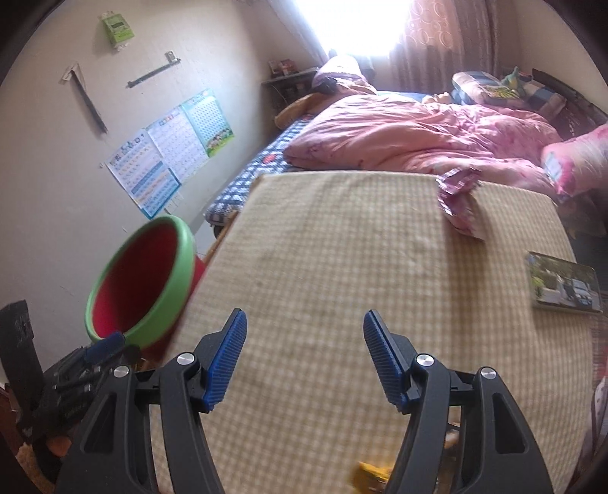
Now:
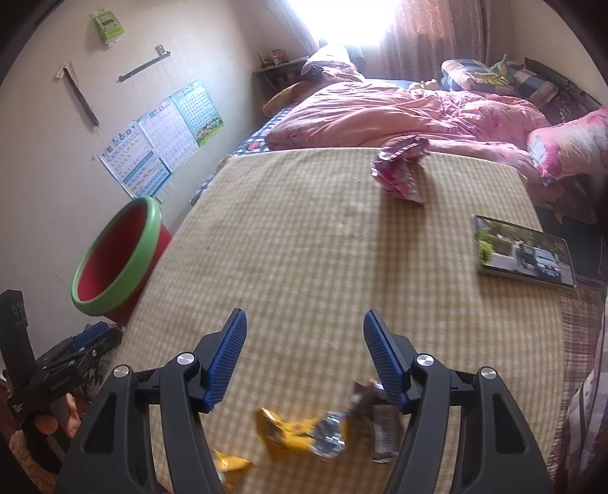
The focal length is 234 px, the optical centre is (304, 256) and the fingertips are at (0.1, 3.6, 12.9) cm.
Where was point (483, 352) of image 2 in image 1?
[539, 379]
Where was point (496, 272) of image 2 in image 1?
[547, 306]
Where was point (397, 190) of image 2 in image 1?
[464, 227]
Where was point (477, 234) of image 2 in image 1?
[532, 271]
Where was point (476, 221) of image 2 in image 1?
[530, 258]
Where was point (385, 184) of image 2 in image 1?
[452, 219]
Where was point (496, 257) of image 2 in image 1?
[546, 291]
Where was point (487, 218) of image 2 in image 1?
[537, 254]
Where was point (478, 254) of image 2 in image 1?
[533, 290]
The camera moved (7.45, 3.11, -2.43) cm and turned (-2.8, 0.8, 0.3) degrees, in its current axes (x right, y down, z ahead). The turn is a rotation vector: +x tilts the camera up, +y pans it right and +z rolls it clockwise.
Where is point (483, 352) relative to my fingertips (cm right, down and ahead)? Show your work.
Same point in image 1: (539, 379)
Lens distortion: too large to triangulate
Estimated depth ≈ 14.7 cm
Right of the camera ≈ 15.8 cm
Down from the camera ≈ 8.4 cm
Offset = (right, down, depth) - fingertips = (15.8, 8.4, 14.7) - (0.1, 3.6, 12.9) = (15.7, 4.8, 1.8) cm
Would the fingertips close on that exact spot? no
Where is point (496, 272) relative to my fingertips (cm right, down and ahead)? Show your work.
Same point in image 1: (547, 306)
Lens distortion: too large to triangulate
Estimated depth ≈ 17.7 cm
Right of the camera ≈ 19.4 cm
Down from the camera ≈ 1.6 cm
Offset = (right, down, depth) - fingertips = (19.4, 1.6, 17.7) - (0.1, 3.6, 12.9) = (19.3, -2.0, 4.8) cm
Would the fingertips close on that exact spot? no
